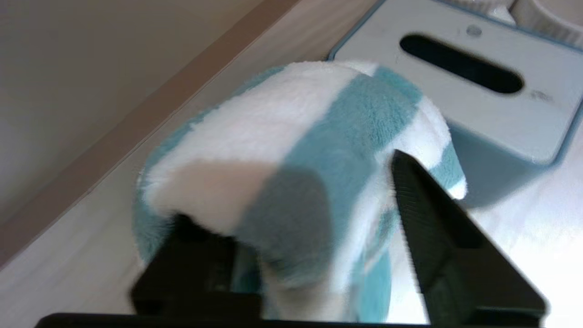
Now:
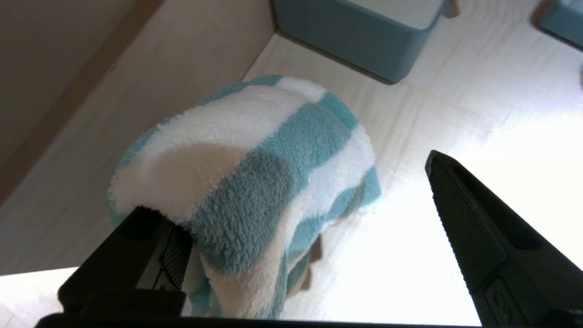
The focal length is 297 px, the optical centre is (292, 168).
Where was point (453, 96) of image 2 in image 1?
[556, 231]
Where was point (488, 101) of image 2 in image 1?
out of view
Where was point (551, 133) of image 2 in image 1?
out of view
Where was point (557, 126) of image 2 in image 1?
out of view
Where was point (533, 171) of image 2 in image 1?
out of view
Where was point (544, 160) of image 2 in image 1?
out of view
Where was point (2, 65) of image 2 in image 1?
out of view
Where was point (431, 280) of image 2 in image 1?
out of view
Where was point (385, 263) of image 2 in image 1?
out of view
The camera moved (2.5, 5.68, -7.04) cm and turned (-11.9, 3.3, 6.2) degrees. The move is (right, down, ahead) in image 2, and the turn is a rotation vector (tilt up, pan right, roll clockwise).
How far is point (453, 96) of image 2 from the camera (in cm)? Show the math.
Match in image 1: (556, 231)
Lens distortion: small
Corrected for the turn = (556, 231) rotated by (11.9, -3.3, -6.2) degrees = (526, 141)
Disparity in x = 526 − 453 = 73 px
Pixels from centre = 526 − 292 = 234 px
Depth = (focal length × move right − pixels from centre × move ahead) / disparity = (297 × 2.5 − 234 × (-7.04)) / 73 = (742.5 − (-1647.36)) / 73 = 2389.86 / 73 = 32.7 cm
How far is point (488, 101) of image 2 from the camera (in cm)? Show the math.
Match in image 1: out of view, so can't triangulate
Estimated depth ≈ 32.2 cm
